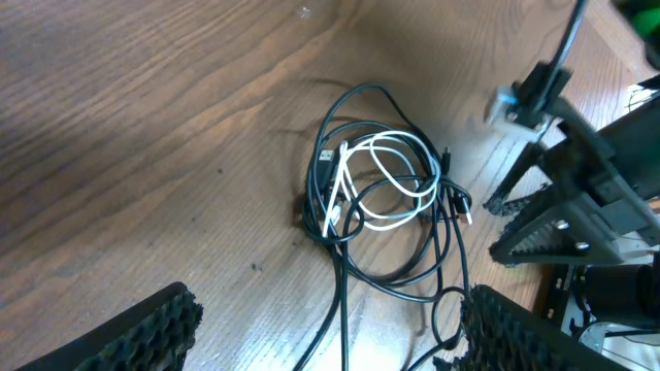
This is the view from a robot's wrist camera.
* **camera distance the spot at <397, 187> minus the spot at <23, 232>:** 12.1 centimetres
* **sensor-to-spot at <74, 166> distance:** 23.0 centimetres
* **viewer distance to the spot at <371, 278>:** 29.8 centimetres
* **distance from the spot at <371, 278> to the spot at <23, 232>:** 25.2 centimetres
